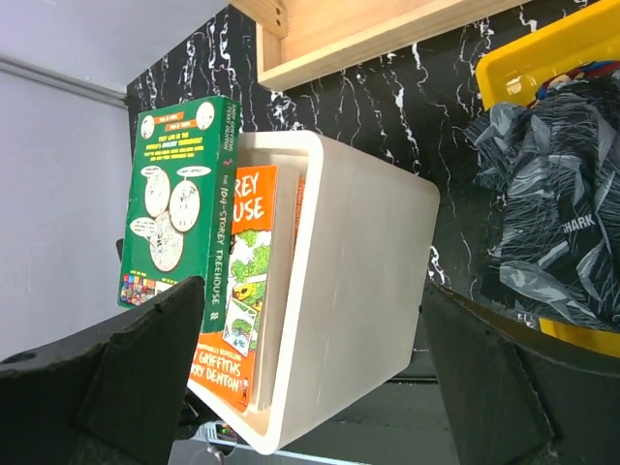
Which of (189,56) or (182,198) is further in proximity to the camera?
(189,56)

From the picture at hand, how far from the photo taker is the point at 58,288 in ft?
2.721

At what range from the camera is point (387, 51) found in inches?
22.01

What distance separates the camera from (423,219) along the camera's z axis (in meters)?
0.478

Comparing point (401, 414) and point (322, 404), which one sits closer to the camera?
point (322, 404)

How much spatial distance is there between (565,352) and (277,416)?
268mm

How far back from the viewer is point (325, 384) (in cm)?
34.3

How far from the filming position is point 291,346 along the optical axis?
298 millimetres

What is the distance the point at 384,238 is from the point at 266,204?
14.5 cm

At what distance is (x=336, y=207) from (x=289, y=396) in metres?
0.157

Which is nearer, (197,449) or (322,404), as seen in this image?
(322,404)

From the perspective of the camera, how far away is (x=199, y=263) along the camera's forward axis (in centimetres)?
31.5

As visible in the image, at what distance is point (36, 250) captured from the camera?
81.1 cm

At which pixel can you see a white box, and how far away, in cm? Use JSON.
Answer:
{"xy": [368, 291], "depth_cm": 38.4}

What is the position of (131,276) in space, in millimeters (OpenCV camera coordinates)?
(-181, 40, 375)

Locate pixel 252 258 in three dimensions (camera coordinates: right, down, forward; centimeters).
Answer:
(-5.0, 1.7, 30.8)

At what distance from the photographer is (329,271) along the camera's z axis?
0.319 m
